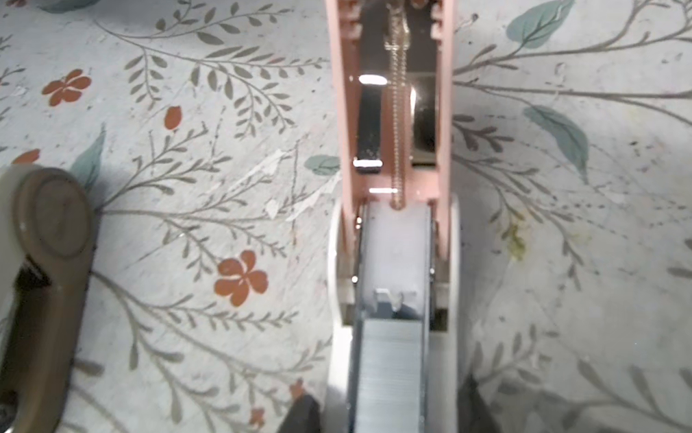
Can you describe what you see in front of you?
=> I see an opened pink and white stapler with a strip of staples in its tray, standing on a surface printed with leafy branches and reddish flowers. At the left edge is part of a beige and brown object with a rounded end.
what is distance of the staples near column 390, row 400 to the camera
=> 3.5 inches
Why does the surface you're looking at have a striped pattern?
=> It isn't striped; it has a pattern of leafy branches and flowers.
Find the depth of point column 166, row 204.
=> 5.6 inches
Depth of the opened pink stapler near column 388, row 228 from the viewer?
=> 3.9 inches
What is the distance between the opened pink stapler near column 388, row 228 and the staples near column 390, row 400, measured point to point?
=> 1.2 inches
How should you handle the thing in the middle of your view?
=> Hold it steady by its base and keep clear of the spring and hinge so that nothing gets pinched or spills out.
